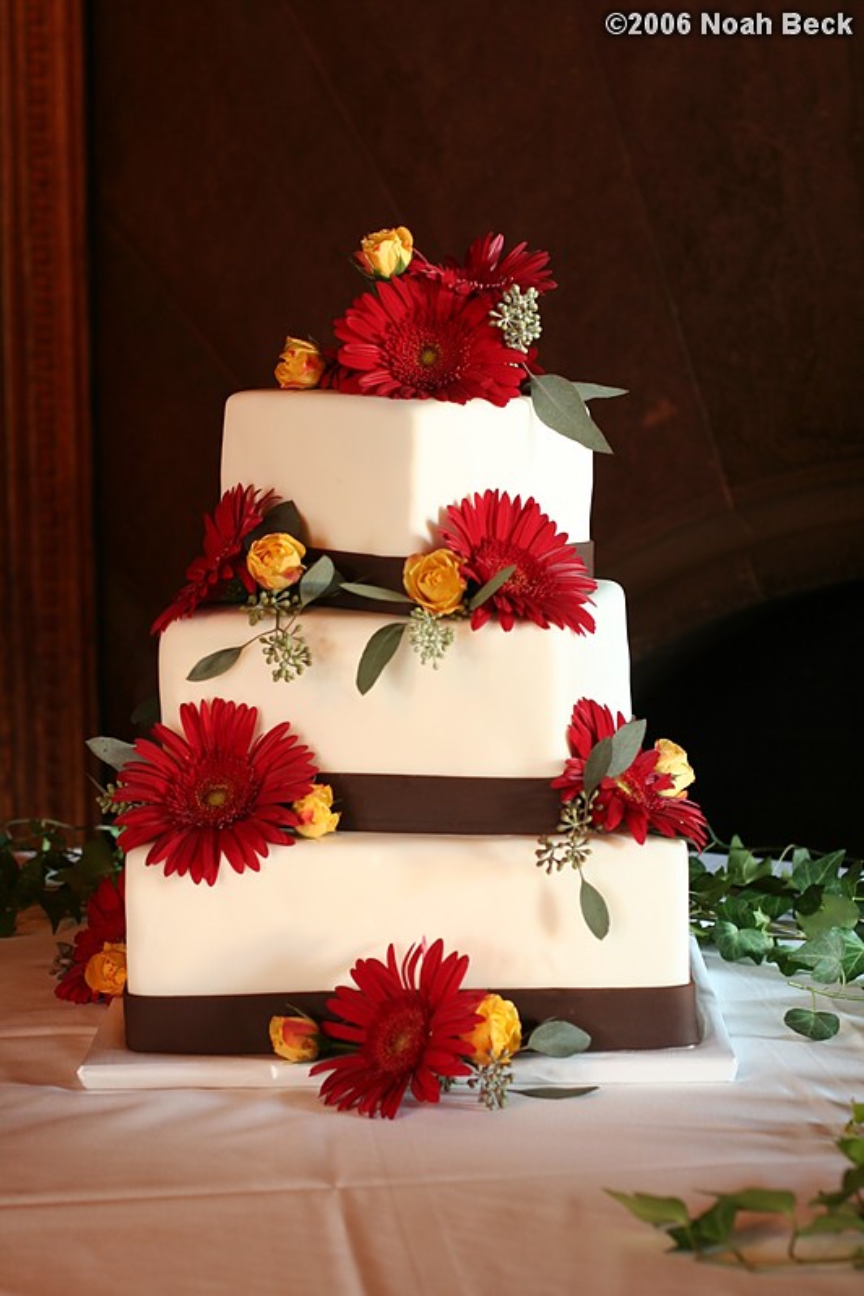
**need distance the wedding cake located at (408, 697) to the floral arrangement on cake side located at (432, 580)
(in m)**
0.07

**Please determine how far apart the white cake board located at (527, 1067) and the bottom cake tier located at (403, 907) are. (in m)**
0.11

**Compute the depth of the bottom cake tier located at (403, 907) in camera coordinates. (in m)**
1.28

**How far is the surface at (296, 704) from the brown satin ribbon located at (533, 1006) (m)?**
0.21

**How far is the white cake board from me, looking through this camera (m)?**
1.26

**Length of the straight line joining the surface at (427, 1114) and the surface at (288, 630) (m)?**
0.27

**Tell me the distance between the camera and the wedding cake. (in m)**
1.30

